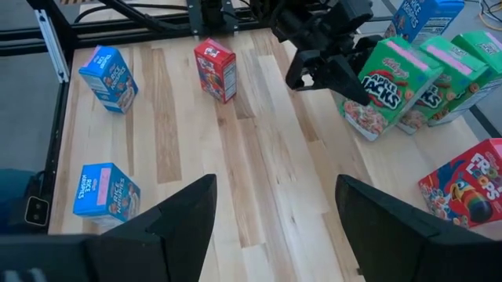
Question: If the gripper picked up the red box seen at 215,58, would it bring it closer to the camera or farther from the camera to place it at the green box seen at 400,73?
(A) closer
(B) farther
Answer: (A)

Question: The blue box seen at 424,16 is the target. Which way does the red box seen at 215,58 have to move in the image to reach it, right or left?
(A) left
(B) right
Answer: (B)

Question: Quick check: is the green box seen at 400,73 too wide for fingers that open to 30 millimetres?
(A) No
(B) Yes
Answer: (B)

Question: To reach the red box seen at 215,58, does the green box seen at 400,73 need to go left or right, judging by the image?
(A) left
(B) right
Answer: (A)

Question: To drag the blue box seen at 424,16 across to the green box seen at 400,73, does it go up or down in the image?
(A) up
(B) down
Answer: (B)

